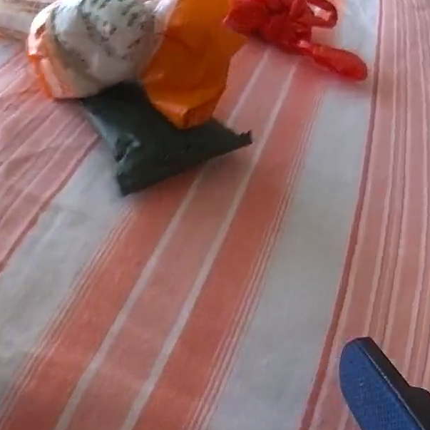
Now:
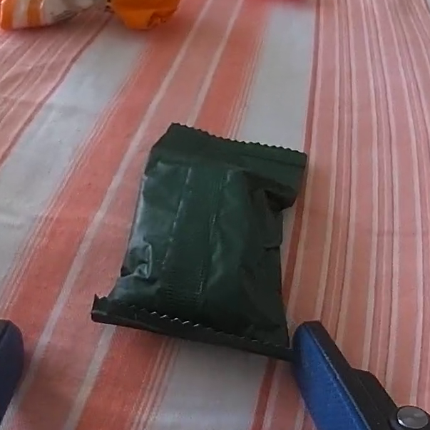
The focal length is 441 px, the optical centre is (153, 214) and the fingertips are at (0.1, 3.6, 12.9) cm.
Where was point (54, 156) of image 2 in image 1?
[55, 276]
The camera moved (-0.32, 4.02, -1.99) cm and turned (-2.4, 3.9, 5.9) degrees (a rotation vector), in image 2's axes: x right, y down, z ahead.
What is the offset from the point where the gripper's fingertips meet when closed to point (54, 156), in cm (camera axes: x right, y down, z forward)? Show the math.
Same point in image 1: (55, 276)
Lens distortion: small
Without the rotation = (55, 276) rotated by (2.4, -3.9, -5.9) degrees = (30, 270)
Shift in y = 270 - 156 = 114 px
Pixels from centre = 270 - 214 = 56 px
Depth = (focal length × move down - pixels from centre × move ahead) / shift = (441 × 4.02 - 56 × (-1.99)) / 114 = (1772.82 - (-111.44)) / 114 = 1884.26 / 114 = 16.5 cm
Right of the camera = (x - centre x) × depth / focal length = (54 - 153) × 16.5 / 441 = -3.7 cm
Down from the camera = (y - centre y) × depth / focal length = (156 - 214) × 16.5 / 441 = -2.2 cm
From the fingertips = (right, down, depth) - fingertips = (-3.7, -2.2, 16.5) - (0.1, 3.6, 12.9) = (-3.8, -5.8, 3.6) cm
If I closed now, would that point be between the fingertips? no
